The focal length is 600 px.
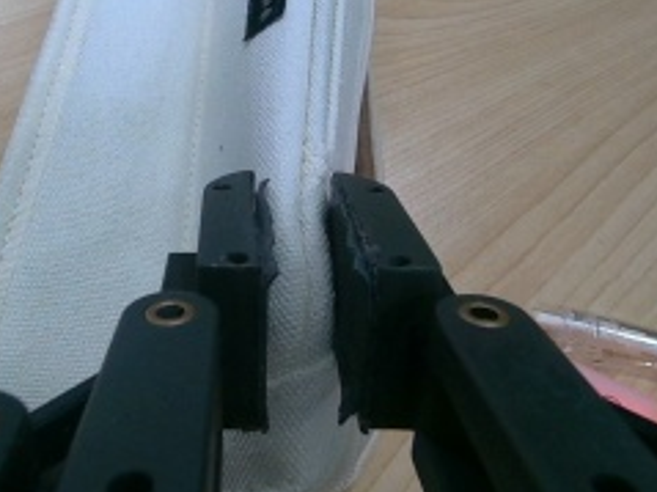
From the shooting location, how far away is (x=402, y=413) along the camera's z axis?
88 mm

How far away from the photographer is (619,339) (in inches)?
8.01

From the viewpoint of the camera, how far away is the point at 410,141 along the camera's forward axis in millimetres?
232

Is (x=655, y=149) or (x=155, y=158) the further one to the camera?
(x=655, y=149)

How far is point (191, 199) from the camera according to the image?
0.178 meters

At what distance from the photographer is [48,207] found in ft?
0.548

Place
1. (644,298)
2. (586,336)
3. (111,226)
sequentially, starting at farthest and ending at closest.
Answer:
(644,298), (586,336), (111,226)

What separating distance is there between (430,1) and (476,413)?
0.840ft

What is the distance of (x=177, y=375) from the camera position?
63 mm

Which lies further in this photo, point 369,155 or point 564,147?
point 564,147

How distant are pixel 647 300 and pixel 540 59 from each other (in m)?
0.121

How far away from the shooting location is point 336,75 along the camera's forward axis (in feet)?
0.429

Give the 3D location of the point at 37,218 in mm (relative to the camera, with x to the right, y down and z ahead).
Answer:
(-85, -8, 165)

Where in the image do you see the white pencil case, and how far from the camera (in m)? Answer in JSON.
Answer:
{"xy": [196, 111], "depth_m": 0.191}

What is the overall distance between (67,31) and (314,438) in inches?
6.65

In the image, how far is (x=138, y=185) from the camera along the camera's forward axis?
0.177 meters

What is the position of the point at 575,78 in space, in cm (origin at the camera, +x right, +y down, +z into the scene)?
(11.0, -7.6, 28.2)
